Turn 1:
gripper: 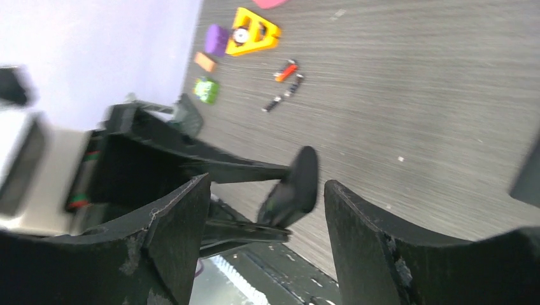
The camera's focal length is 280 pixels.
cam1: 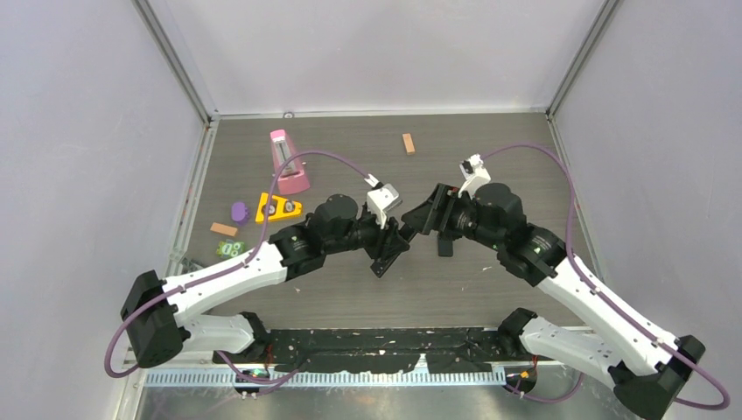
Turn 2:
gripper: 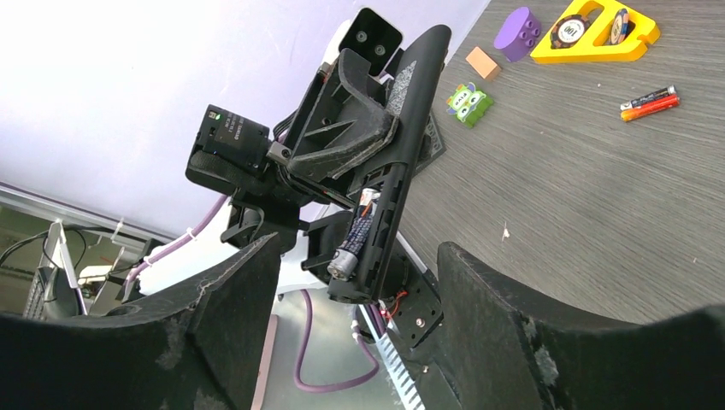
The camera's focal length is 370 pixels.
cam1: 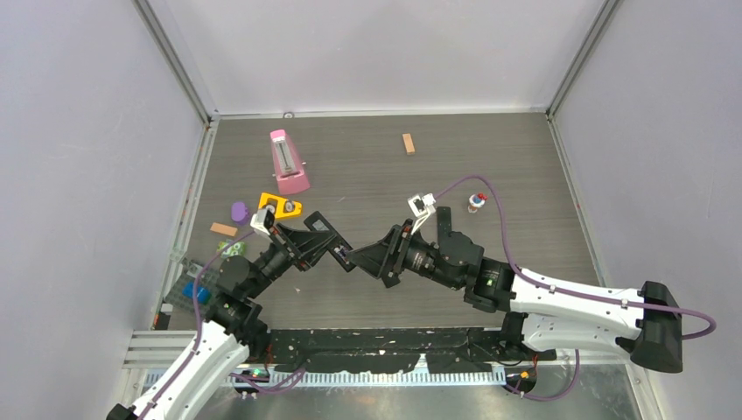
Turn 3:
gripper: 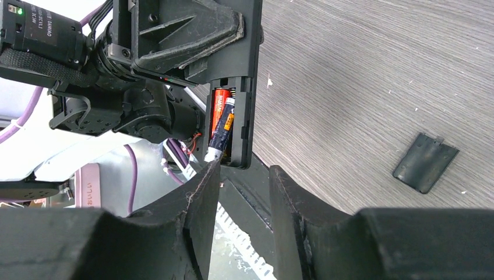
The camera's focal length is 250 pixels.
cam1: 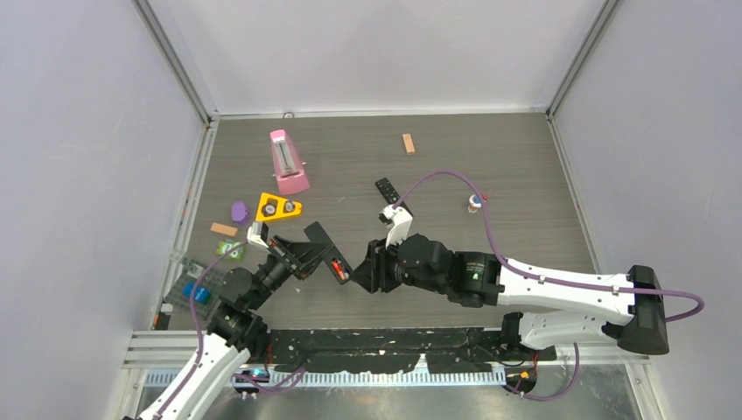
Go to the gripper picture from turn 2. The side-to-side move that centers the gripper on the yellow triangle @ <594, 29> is 0.26 m to the right.
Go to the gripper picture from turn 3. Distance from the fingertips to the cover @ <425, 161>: 0.22 m.
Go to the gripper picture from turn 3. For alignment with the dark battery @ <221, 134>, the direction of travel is left.
